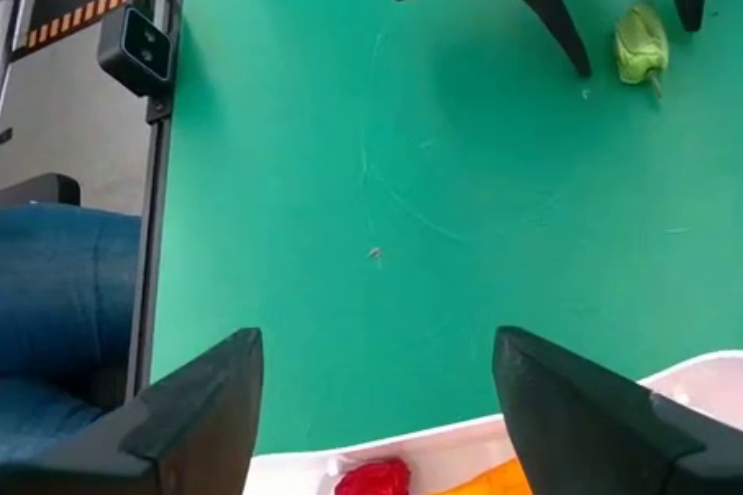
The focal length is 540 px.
Tell me how the hand must move, in its own frame, to be at the white tray at pixel 732,395. Measure in cm.
Answer: Right: 10.6cm, down: 3.7cm and forward: 3.6cm.
